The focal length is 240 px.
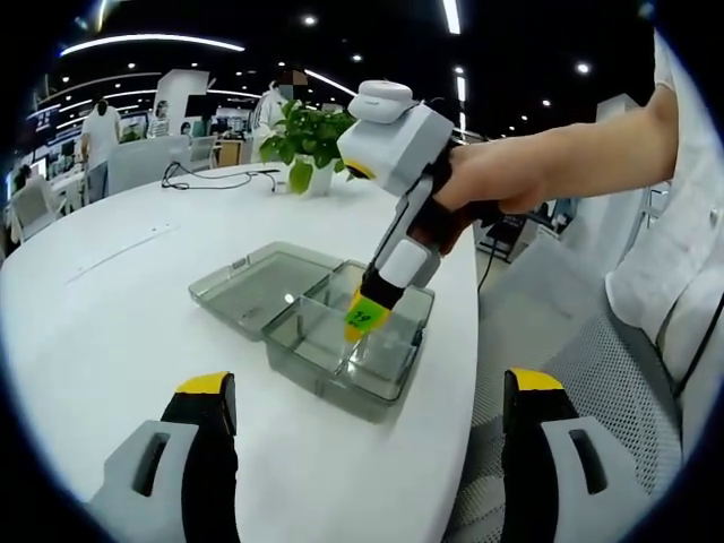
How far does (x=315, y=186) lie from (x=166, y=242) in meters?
0.46

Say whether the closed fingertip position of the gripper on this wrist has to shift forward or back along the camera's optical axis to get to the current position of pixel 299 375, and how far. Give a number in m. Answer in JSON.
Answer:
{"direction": "forward", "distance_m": 0.056}

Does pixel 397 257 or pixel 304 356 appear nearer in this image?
pixel 397 257

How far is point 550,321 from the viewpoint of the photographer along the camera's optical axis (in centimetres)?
21.2

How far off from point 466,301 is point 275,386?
301mm

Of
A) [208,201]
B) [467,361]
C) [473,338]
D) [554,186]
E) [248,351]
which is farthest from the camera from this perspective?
[208,201]

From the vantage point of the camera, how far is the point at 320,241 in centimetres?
43.4

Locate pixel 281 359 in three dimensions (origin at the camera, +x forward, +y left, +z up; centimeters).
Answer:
(16.9, 6.7, -7.0)

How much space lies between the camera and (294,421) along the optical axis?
15.3cm

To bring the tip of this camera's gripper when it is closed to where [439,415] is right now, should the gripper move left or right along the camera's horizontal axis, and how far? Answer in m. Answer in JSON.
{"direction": "right", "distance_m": 0.062}

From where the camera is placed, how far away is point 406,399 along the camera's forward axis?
0.19m

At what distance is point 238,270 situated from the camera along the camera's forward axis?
10.38 inches

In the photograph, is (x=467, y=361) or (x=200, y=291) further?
(x=467, y=361)

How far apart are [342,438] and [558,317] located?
0.837 feet

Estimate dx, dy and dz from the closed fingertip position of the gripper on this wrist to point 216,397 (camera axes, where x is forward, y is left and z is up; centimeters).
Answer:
(-4.8, 6.0, 1.0)

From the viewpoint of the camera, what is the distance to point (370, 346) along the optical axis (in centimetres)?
24.0

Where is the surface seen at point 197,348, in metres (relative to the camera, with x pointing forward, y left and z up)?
(0.179, 0.165, -0.077)

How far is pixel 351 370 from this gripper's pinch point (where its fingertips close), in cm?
10.2

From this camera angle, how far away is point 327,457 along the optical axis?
13.2cm

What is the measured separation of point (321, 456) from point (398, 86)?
0.870 feet

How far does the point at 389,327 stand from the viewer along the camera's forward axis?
0.892ft

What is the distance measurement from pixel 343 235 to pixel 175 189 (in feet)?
2.12

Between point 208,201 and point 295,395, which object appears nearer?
point 295,395

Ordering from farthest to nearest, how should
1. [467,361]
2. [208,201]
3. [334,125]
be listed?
[334,125] > [208,201] > [467,361]

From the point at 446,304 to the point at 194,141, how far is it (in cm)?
317.5

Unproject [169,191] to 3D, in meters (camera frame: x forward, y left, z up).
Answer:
(0.554, 0.656, 0.259)

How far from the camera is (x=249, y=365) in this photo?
185 mm
